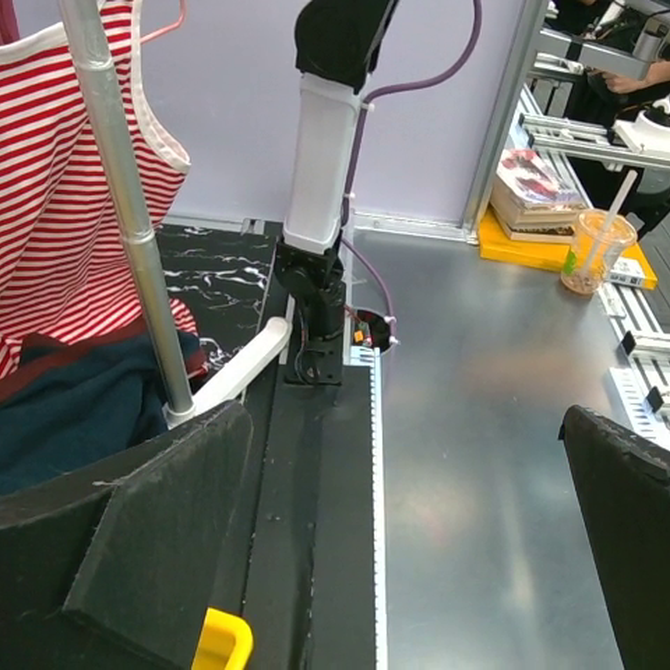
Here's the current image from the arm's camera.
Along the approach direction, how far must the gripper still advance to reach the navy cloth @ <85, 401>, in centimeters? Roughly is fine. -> The navy cloth @ <85, 401>: 17 centimeters.
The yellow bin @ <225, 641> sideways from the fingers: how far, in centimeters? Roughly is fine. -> That's 15 centimeters to the left.
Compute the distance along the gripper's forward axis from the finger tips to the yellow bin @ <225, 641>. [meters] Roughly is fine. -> The yellow bin @ <225, 641> is 0.01 meters ahead.
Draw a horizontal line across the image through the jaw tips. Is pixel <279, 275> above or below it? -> In the image, pixel <279, 275> is above the jaw tips.
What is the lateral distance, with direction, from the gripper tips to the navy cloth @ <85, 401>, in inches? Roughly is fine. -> I'd say 11 inches to the left.
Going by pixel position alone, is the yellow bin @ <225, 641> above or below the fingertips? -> In the photo, the yellow bin @ <225, 641> is below the fingertips.
